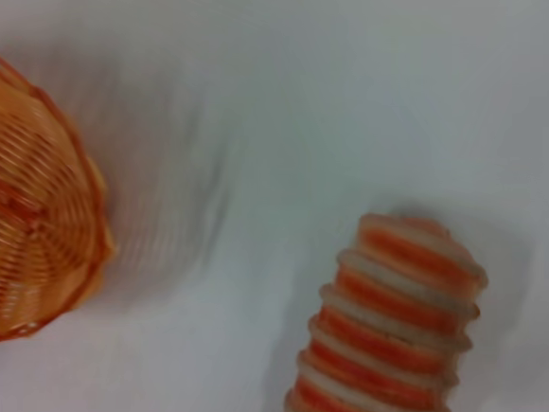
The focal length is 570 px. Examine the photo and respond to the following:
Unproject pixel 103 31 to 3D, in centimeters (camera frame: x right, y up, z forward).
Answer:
(-9.2, 9.4, 31.1)

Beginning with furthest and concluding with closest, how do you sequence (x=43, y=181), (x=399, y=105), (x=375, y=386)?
1. (x=43, y=181)
2. (x=399, y=105)
3. (x=375, y=386)

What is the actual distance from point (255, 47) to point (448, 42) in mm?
91

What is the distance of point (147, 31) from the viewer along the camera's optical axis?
0.30 metres

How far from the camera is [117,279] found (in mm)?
296

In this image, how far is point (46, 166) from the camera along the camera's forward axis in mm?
305

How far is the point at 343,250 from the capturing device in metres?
0.24

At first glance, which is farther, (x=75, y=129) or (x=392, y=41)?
(x=75, y=129)

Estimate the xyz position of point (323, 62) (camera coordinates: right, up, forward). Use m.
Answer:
(0.023, 0.068, 0.272)

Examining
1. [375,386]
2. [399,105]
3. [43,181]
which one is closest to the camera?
[375,386]

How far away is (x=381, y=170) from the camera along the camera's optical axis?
260 mm

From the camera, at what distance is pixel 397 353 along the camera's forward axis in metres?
0.22

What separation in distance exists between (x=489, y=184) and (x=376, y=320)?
0.261 feet

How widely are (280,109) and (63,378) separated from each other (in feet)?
0.58

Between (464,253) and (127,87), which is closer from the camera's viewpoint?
(464,253)

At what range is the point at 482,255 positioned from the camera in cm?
24.4

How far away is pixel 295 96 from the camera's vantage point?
0.903 feet

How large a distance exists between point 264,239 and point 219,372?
0.222 ft

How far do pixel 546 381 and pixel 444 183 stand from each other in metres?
0.09

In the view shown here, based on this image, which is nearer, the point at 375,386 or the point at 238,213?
the point at 375,386

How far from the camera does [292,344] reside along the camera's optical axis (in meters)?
0.27

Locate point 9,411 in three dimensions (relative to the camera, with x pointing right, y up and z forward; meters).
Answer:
(-0.141, -0.109, 0.308)

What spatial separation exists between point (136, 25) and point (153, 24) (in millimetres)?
10
